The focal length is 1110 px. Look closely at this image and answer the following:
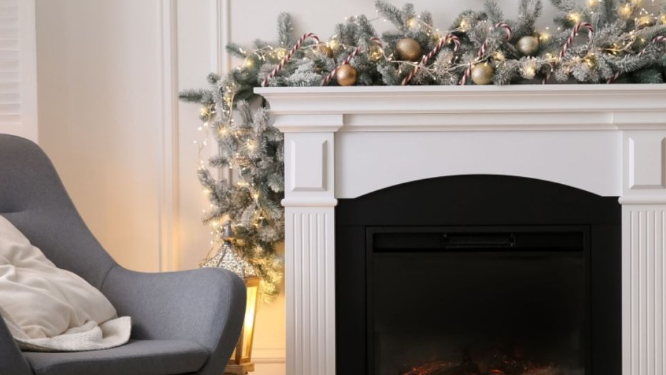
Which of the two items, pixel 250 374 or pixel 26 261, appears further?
pixel 250 374

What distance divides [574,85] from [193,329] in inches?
51.4

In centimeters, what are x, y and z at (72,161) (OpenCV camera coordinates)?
(-86, -8, 383)

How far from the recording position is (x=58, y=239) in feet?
10.9

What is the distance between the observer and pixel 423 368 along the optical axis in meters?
3.41

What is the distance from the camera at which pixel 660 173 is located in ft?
10.8

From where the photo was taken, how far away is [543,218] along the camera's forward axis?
11.0 ft

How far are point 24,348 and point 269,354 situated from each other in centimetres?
109

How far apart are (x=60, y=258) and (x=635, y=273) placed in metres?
1.69

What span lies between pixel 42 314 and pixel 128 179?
37.8 inches

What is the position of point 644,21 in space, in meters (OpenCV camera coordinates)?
(0.96, -0.52, 3.38)

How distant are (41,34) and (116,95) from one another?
12.7 inches

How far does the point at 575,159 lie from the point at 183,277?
121 cm

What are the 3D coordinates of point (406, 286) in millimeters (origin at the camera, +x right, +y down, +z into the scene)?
(227, 306, 3421)

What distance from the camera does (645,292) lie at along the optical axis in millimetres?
3297

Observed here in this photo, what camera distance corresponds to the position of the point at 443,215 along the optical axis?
3389 mm

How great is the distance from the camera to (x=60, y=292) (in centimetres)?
304

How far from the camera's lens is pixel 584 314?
3.35 meters

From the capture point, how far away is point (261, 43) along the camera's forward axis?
368 cm
